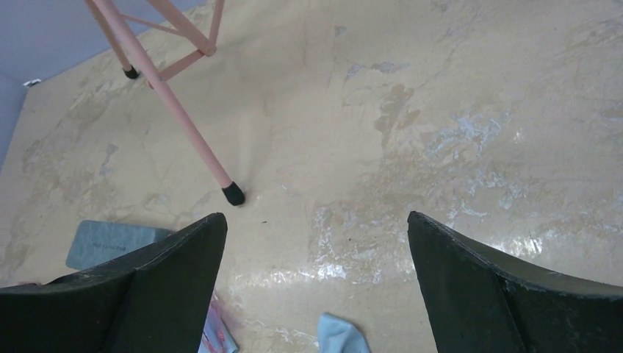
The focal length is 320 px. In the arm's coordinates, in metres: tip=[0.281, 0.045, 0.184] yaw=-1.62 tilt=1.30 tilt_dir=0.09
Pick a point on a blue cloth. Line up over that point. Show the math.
Blue cloth: pixel (340, 337)
Spot straight below the gripper: (395, 284)
Offset right in the picture: about -0.049 m
Offset up in the picture: about -0.043 m
Picture right, in the arm's axes = (cos(yaw), sin(yaw)) = (cos(-1.62), sin(-1.62)) = (-0.049, -0.999)
Picture up, in the arm's axes = (-sin(yaw), cos(yaw)) = (0.999, -0.049)
Move = offset right * picture right + offset up * picture up = -0.049 * (-0.049, -0.999) + (-0.043) * (0.999, -0.049) = (-0.041, 0.051) m
Target = tip + move = (0.281, 0.045) + (-0.041, 0.051) = (0.240, 0.096) m
Distance to move = sqrt((-0.041)^2 + 0.051^2) = 0.065 m
Lined up before moving (within 0.02 m)? 0.065 >= 0.02, so no
